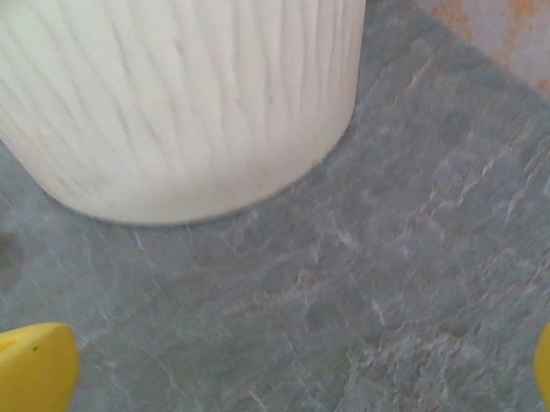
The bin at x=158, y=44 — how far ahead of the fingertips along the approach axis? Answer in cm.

9.1 cm

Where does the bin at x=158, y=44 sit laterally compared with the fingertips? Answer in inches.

2.0 in to the left

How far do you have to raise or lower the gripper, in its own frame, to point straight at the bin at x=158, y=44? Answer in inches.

1.7 in up

